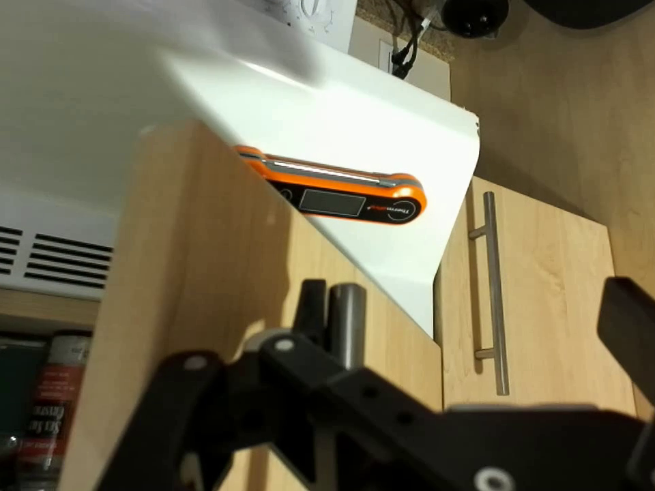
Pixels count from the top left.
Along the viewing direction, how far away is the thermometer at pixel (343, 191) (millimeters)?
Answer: 358 mm.
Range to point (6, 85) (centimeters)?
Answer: 29.6 cm.
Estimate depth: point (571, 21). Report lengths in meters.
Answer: 0.701 m.
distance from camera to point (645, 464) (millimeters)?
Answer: 68 mm.
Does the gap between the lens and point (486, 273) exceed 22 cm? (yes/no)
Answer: Yes.
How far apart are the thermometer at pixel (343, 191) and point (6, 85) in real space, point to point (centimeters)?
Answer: 20.5 cm.
